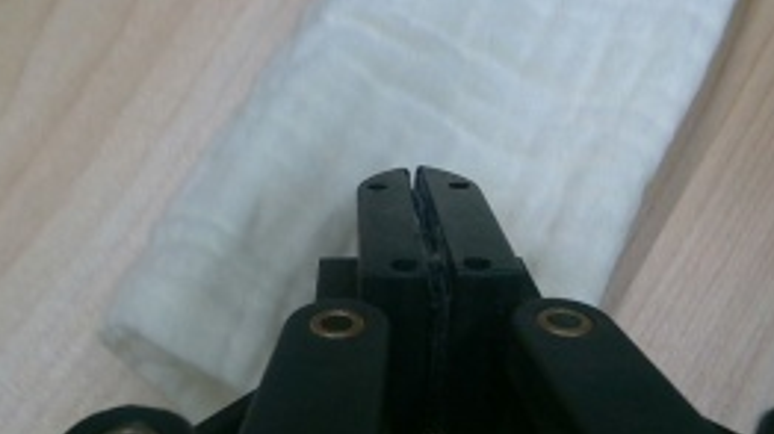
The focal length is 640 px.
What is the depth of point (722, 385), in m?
0.12
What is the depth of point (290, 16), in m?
0.14
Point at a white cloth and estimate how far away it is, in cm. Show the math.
Pixel: (497, 51)
Edges: (305, 20), (622, 247)
Apparent span = √((622 − 305)² + (247 − 20)²) = 390 px
Real span ≈ 8.0 cm
Distance from the camera = focal length × real span ÷ apparent span = 640 × 8.0 ÷ 390 = 13.1 cm
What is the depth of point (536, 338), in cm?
7.2
